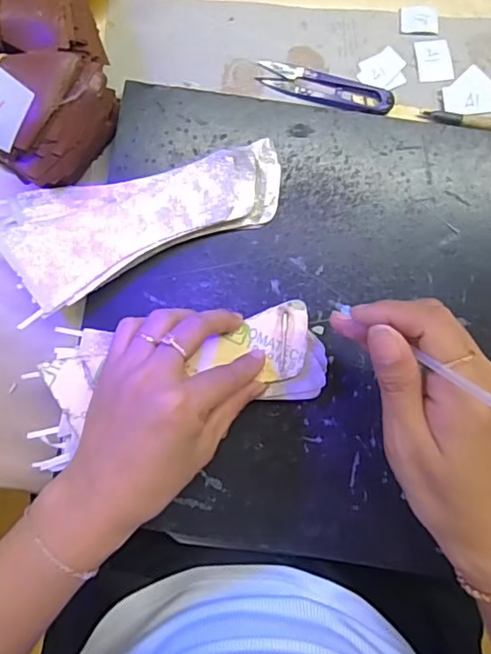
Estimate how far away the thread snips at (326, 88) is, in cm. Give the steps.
Opposite edges: (262, 71), (394, 104)
Real size: about 10.2 cm
Size in the image = sqrt((394 - 262)^2 + (104 - 71)^2) = 136 px
Focal length: about 550 px
Distance from the camera = focal length * real size / size in the image = 550 * 10.2 / 136 = 41.2 cm
